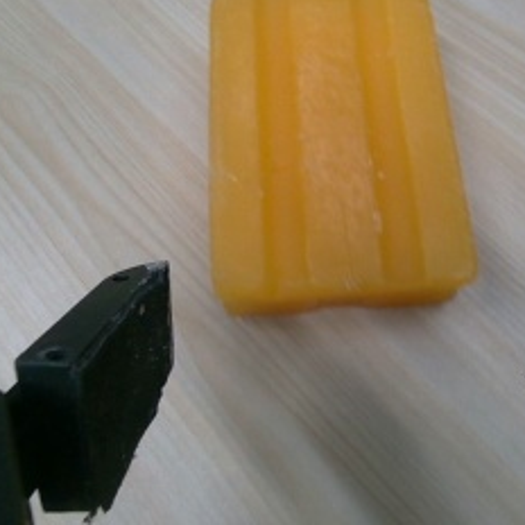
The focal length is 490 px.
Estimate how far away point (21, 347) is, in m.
0.154
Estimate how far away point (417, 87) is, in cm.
14.6
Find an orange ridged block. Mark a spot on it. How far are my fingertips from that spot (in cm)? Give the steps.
Where the fingertips would meet: at (343, 281), depth ≈ 11.2 cm
Orange ridged block: at (340, 209), depth ≈ 13.6 cm
Forward = object depth - fingertip depth = 13.6 - 11.2 = 2.4 cm
Right of the fingertips ≈ 0.1 cm
Down from the fingertips ≈ -1.9 cm
Total distance = √(forward² + right² + down²) = √(2.4² + 0.1² + (-1.9)²) = 3.1 cm
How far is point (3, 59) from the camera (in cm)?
18.6
